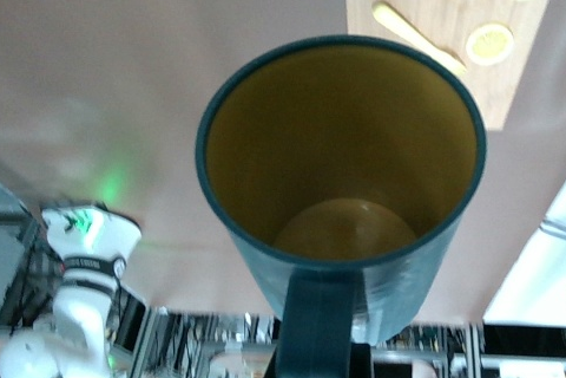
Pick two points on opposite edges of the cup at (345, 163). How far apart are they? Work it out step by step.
Physical size ≈ 10.2 cm
Edges: (297, 41), (408, 324)
Apparent size = √((408 − 297)² + (324 − 41)²) = 304 px
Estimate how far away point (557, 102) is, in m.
0.680
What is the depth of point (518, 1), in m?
0.534
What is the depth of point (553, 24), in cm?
56.5
